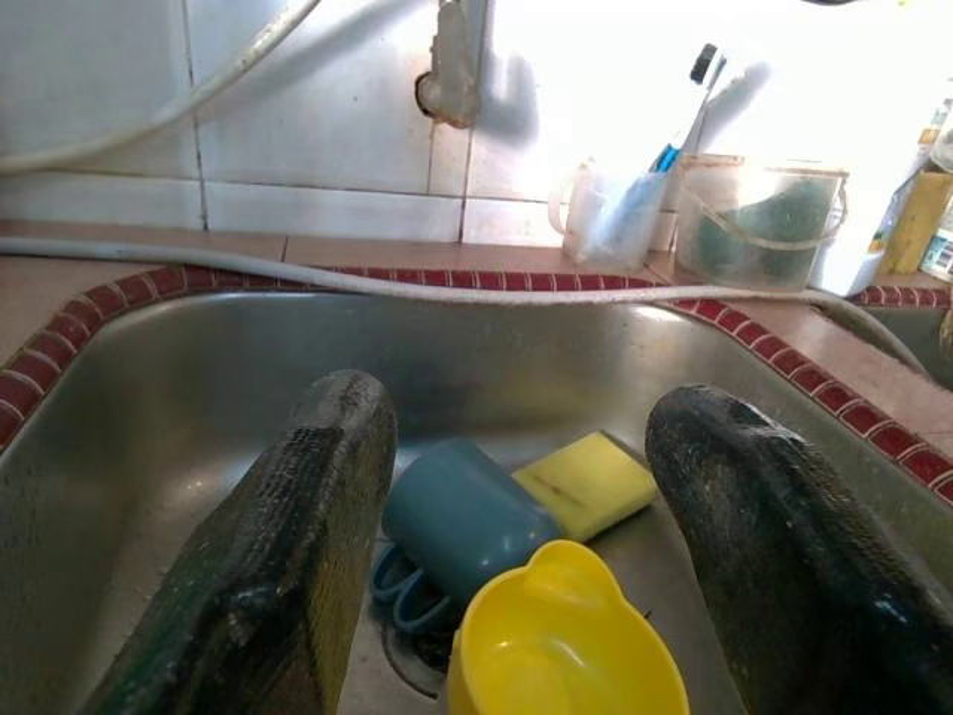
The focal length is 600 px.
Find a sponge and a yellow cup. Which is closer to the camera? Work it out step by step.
Sponge: at (591, 478), depth ≈ 43.6 cm
Yellow cup: at (557, 641), depth ≈ 30.4 cm
Depths: 30.4 < 43.6
Answer: yellow cup
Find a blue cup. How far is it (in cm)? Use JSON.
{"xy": [460, 513], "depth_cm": 34.7}
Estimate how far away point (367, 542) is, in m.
0.084
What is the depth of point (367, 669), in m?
0.321
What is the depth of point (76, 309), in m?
0.307
